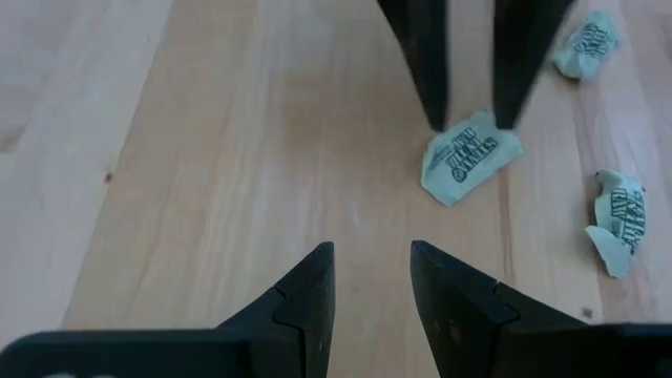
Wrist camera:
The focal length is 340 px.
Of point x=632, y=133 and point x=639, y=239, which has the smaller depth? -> Point x=639, y=239
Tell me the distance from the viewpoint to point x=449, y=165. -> 16.8 centimeters
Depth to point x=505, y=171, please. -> 17.3 centimeters
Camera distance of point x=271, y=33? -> 19.0 centimeters
